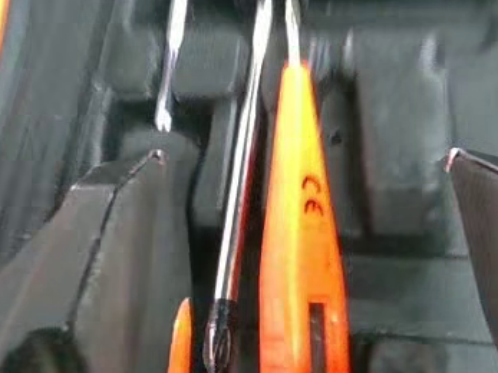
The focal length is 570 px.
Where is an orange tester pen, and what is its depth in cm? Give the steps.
Pixel: (297, 283)
Edges: (261, 239), (337, 237)
Apparent size = √((337 − 261)² + (239 − 237)²) = 76 px
Actual size ≈ 1.5 cm
Distance = focal length × actual size ÷ apparent size = 570 × 1.5 ÷ 76 = 11.2 cm
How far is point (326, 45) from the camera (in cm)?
13.9
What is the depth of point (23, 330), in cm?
6.0
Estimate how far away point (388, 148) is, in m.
0.123
